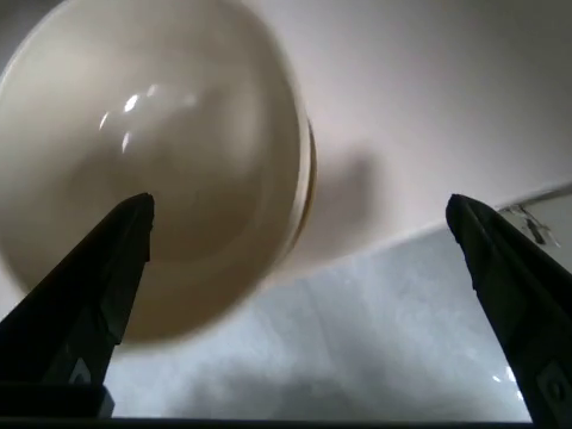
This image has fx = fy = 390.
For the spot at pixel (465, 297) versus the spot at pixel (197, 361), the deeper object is the spot at pixel (197, 361).
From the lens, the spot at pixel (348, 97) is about 0.516 m away.
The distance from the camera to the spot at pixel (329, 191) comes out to 0.522 m.
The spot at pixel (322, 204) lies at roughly 0.525 m from the camera.
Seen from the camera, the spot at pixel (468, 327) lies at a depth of 0.553 m.
